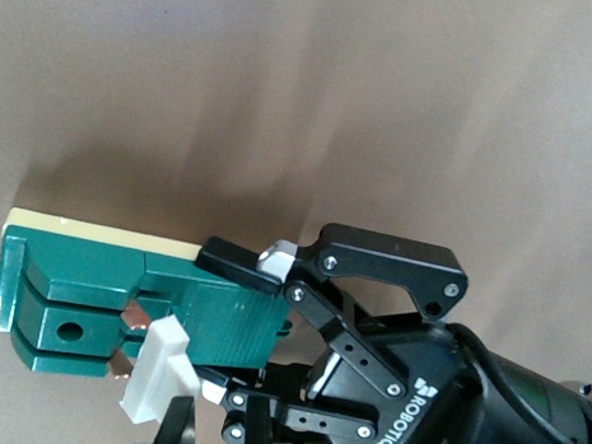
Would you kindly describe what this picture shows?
A black robotic gripper has its fingers around a green device with a cream-coloured edge, copper-coloured tabs and a white piece, in front of a plain brownish surface.
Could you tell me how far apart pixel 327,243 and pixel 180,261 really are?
Looks like 6.1cm.
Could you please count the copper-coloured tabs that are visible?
Two tabs
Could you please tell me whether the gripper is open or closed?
Partly open, around an object
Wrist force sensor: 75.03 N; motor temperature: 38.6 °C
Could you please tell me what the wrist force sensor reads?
The wrist force sensor reads 75.03 N.
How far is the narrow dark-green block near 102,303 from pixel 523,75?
Roughly 20.8cm in a straight line.
